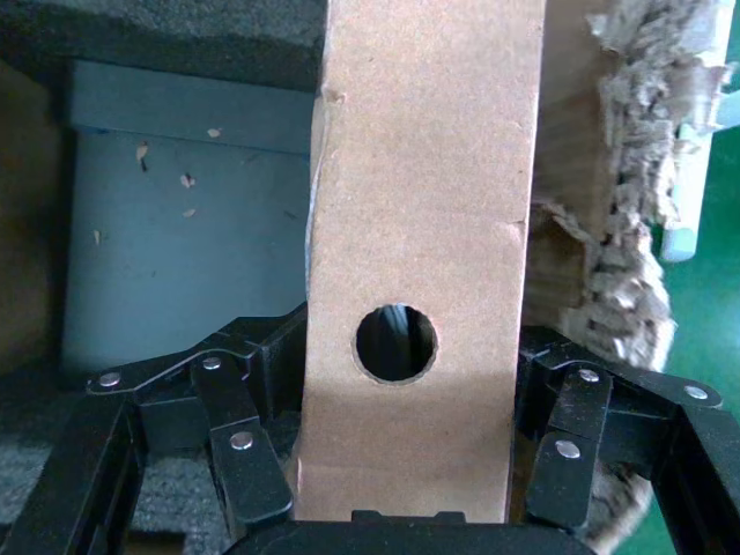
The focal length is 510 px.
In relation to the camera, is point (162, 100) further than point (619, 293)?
Yes

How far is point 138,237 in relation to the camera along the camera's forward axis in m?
0.334

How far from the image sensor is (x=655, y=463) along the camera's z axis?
0.107m

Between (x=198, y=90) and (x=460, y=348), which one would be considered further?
(x=198, y=90)

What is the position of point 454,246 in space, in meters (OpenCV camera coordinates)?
(0.020, -0.007, 0.118)

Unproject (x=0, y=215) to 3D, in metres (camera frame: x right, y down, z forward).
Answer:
(-0.218, -0.037, 0.289)

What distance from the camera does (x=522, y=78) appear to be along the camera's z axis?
0.380ft

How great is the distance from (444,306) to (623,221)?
0.056 m

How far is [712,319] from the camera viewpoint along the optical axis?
0.358 metres

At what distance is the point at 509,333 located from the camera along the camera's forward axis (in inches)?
4.69

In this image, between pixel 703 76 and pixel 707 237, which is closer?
pixel 703 76

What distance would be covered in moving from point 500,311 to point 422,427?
33 mm

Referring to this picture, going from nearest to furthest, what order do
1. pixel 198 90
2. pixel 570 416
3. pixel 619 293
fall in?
pixel 570 416 → pixel 619 293 → pixel 198 90

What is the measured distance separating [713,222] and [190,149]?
0.355 metres

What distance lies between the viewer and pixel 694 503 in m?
0.091

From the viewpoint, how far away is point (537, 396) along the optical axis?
12.0 centimetres

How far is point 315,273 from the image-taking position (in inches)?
4.66

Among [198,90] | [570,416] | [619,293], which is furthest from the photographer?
[198,90]

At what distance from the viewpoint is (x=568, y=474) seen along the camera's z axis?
0.271 feet

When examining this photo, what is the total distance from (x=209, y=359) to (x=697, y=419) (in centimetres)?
9.9

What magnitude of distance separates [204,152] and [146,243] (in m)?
0.073

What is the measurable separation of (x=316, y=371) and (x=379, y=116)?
61mm

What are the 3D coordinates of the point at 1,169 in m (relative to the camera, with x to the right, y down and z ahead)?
(-0.214, -0.063, 0.285)
